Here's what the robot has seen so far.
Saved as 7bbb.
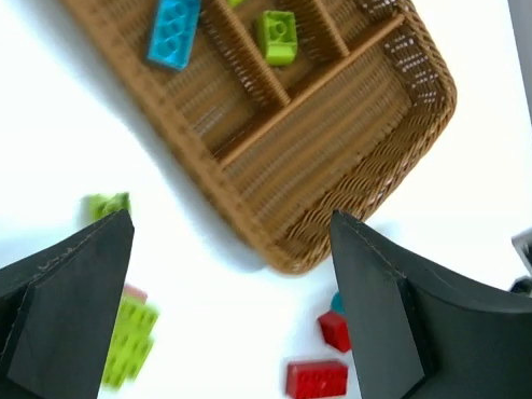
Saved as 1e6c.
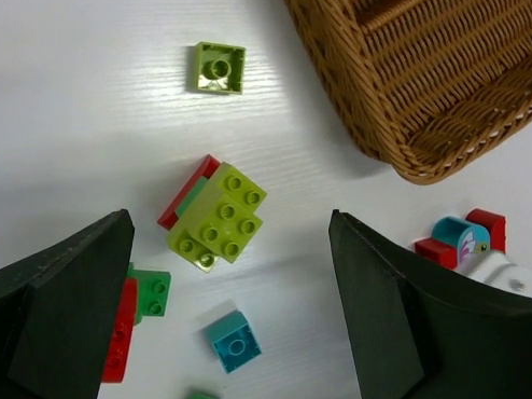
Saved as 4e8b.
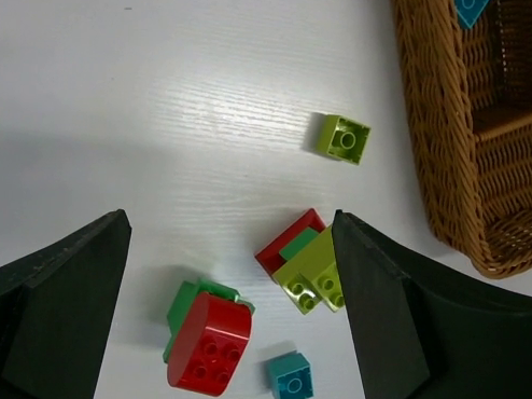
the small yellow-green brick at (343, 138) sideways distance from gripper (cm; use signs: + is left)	-8.4
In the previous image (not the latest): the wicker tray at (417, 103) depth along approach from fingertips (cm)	18.8
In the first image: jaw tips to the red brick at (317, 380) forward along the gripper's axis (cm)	2.5
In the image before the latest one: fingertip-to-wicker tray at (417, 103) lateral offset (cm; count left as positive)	-15.1
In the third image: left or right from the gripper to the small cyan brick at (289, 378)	right
